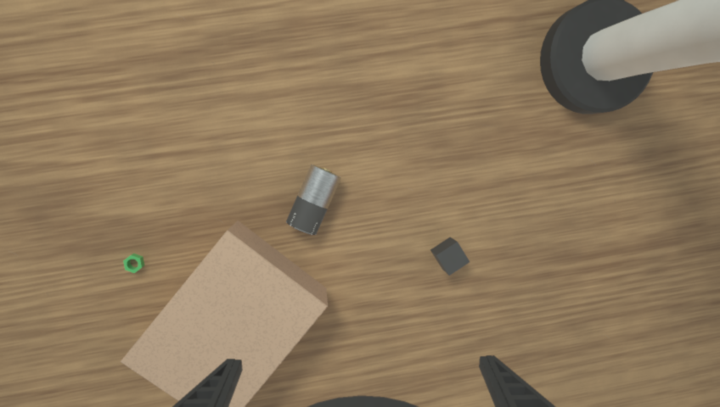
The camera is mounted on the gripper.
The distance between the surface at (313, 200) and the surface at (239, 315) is 10.0 cm.
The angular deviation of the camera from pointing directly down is 9 deg.
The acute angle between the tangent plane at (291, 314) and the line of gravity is 90 deg.
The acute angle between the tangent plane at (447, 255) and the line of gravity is 90 deg.
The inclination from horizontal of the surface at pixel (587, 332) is 0 deg.
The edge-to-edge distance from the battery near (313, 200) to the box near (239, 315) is 2.5 cm.
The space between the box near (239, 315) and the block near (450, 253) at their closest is 9.3 cm.
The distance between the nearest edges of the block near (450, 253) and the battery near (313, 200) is 9.5 cm.
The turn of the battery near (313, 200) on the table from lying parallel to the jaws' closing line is 65 deg.
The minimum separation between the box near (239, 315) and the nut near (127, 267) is 3.4 cm.
